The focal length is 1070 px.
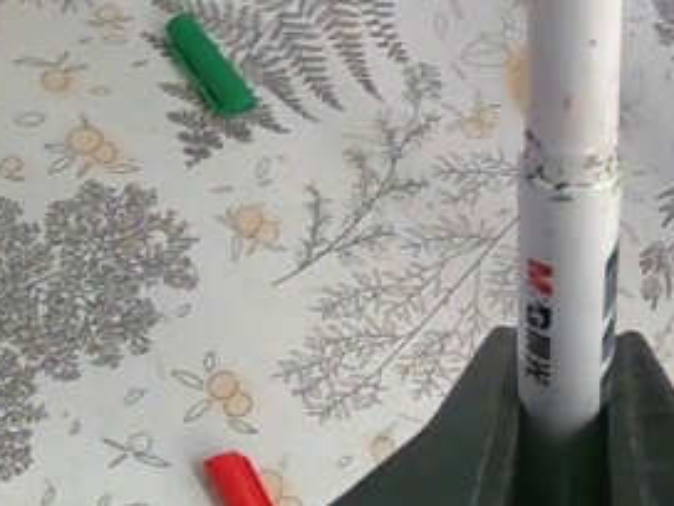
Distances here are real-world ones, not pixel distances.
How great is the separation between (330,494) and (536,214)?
287 mm

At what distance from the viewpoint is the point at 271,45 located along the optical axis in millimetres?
427

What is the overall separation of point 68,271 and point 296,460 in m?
0.095

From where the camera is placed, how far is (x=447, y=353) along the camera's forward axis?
40.2 cm

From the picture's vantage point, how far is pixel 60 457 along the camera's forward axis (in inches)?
13.76

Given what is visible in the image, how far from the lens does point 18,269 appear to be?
366 mm

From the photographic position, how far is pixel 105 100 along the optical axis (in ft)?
1.300

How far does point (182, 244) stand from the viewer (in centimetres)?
38.6

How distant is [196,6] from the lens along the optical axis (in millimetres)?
422

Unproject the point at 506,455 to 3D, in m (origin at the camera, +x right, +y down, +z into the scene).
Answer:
(0.015, 0.018, 0.096)

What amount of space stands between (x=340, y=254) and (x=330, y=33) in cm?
9.6

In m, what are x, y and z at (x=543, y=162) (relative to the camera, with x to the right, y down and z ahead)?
(0.018, -0.008, 0.094)

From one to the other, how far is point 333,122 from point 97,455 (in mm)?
149

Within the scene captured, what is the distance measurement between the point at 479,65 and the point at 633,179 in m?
0.085

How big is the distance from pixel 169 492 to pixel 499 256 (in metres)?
0.153

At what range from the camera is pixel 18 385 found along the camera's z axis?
35.4cm

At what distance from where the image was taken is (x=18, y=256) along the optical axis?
36.8 cm

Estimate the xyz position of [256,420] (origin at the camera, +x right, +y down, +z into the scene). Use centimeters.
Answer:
(-2.4, 5.5, 37.2)
